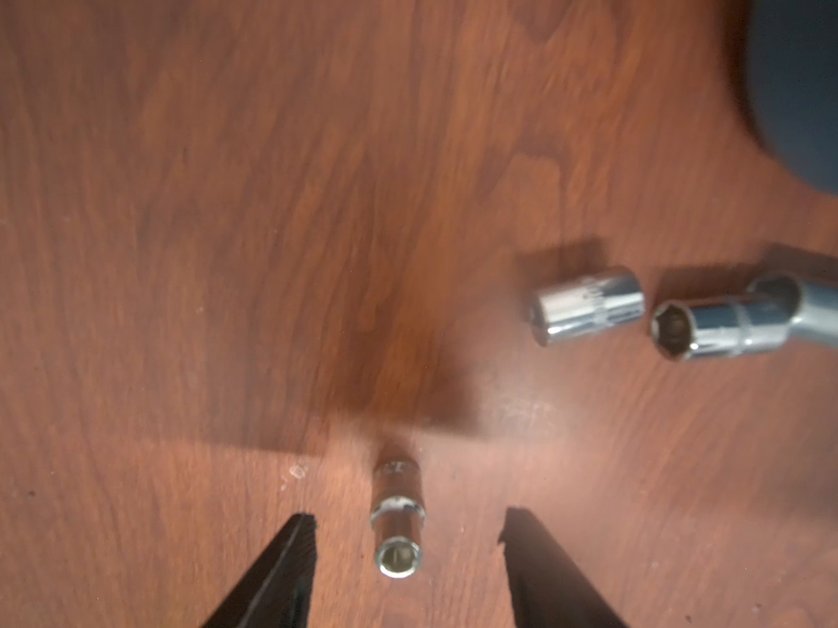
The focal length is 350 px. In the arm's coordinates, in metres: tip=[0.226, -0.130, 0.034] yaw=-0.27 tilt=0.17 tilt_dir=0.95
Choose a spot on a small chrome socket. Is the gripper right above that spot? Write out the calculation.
Small chrome socket: at (398, 516)
Spot straight below the gripper: (413, 478)
Error right in the image ≈ -0.005 m
Error up in the image ≈ -0.004 m
Image right, in the arm's axes = (cos(yaw), sin(yaw)) = (cos(-0.27), sin(-0.27)) = (0.964, -0.267)
Image up, in the arm's axes = (-sin(yaw), cos(yaw)) = (0.267, 0.964)
Move = error right × image right + error up × image up = -0.005 × (0.964, -0.267) + (-0.004) × (0.267, 0.964) = (-0.006, -0.003) m
Target = tip + move = (0.226, -0.130) + (-0.006, -0.003) = (0.220, -0.133) m
Distance to move = √((-0.006)² + (-0.003)²) = 0.007 m
Lined up (within 0.02 m)? 0.007 < 0.02, so yes
